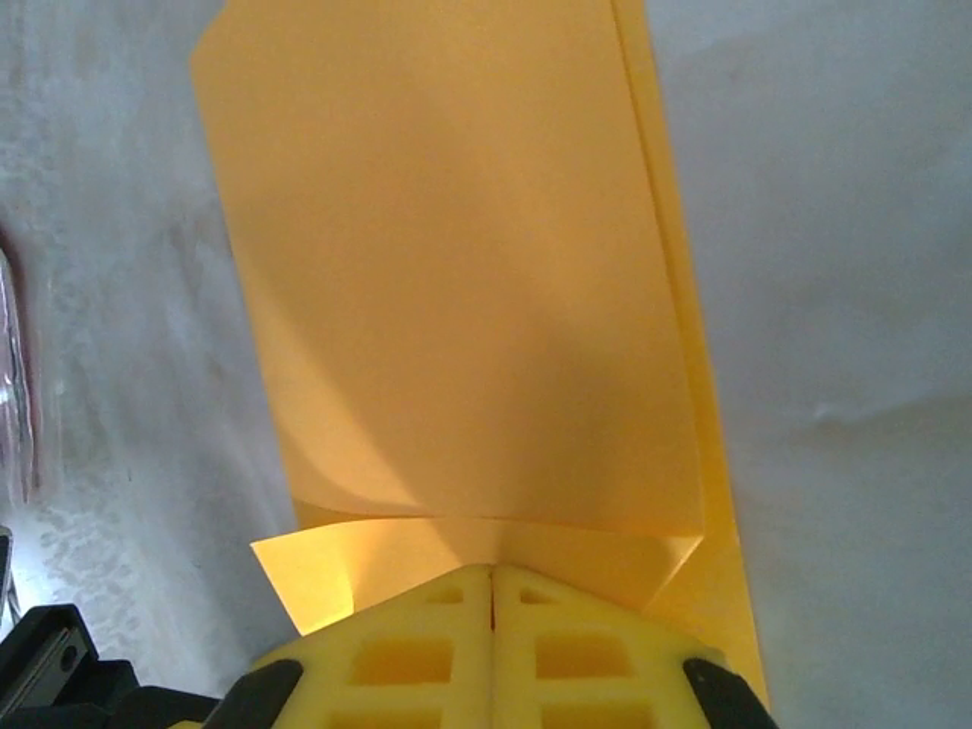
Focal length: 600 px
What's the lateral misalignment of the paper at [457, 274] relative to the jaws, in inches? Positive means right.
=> -0.2
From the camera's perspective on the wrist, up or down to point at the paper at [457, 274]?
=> up
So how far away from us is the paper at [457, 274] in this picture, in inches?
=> 3.5
